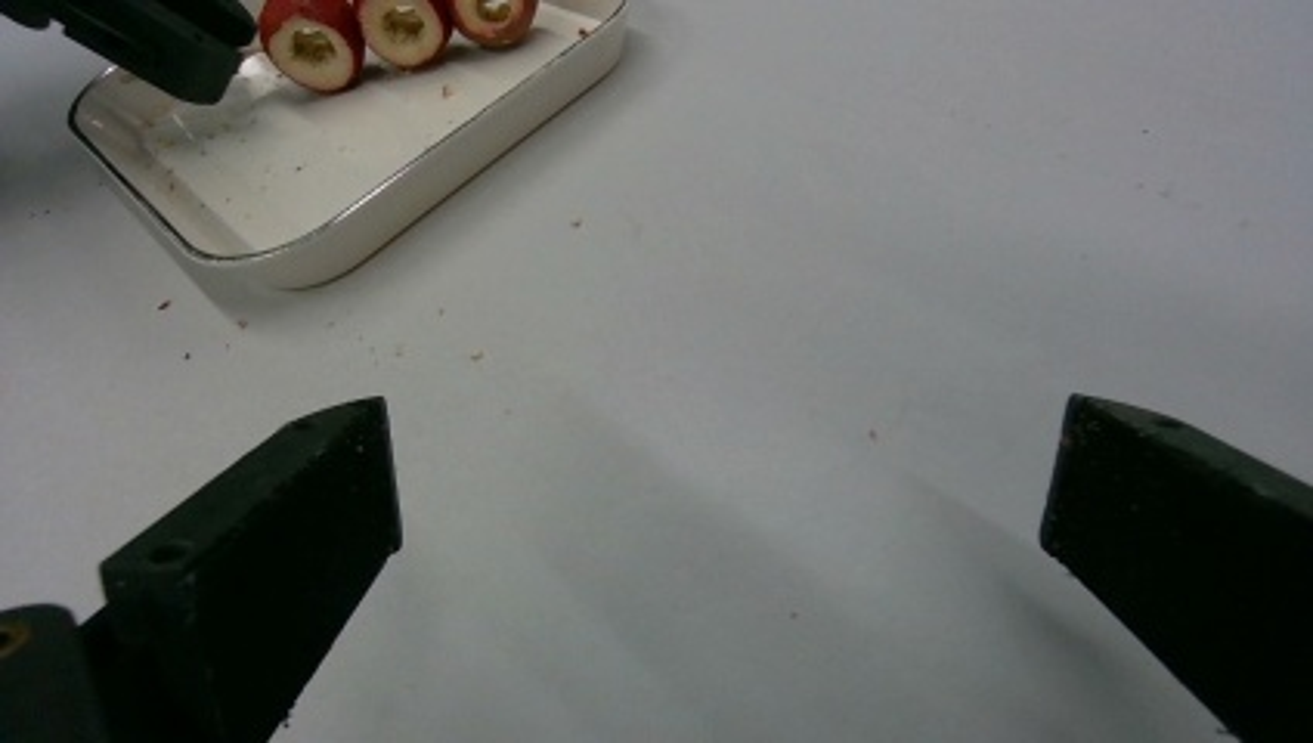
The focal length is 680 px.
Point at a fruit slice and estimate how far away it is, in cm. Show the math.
Location: (311, 38)
Endpoints: (264, 46), (363, 46)
Span in pixels = 363 - 264 = 99 px
True span ≈ 2.9 cm
Distance = focal length × true span / span in pixels = 680 × 2.9 / 99 = 19.9 cm
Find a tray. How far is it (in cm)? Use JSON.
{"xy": [277, 178], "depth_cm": 20.3}
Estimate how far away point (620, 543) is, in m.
0.122
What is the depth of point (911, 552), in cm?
11.2
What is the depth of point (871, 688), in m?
0.102
